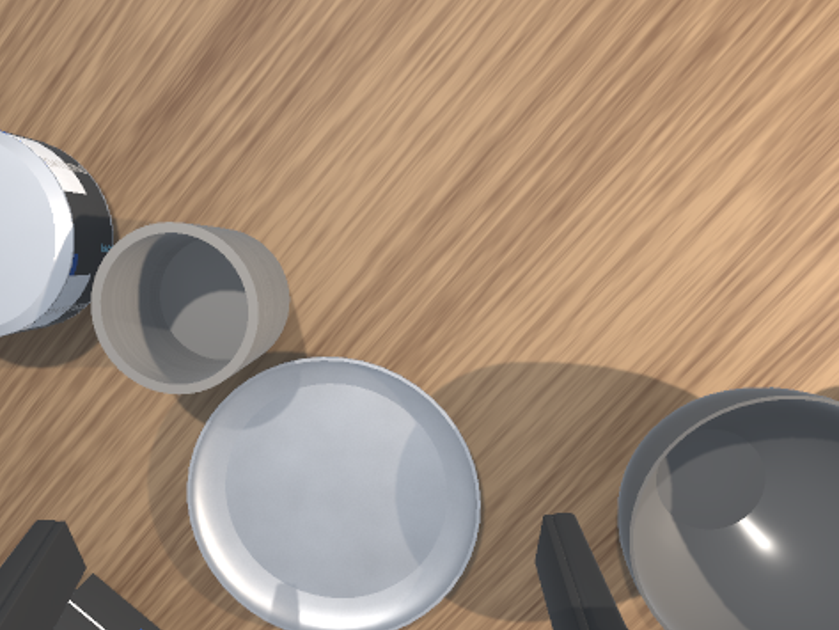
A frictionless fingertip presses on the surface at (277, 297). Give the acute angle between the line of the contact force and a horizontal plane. 1°
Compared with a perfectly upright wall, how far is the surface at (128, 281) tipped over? 1°
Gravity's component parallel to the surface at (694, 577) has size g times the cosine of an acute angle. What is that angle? 41°
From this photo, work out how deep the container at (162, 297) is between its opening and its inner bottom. 42 mm
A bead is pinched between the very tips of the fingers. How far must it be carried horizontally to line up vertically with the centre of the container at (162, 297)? 80 mm
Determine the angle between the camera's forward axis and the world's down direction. 7°
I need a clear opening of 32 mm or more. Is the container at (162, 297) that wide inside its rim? yes
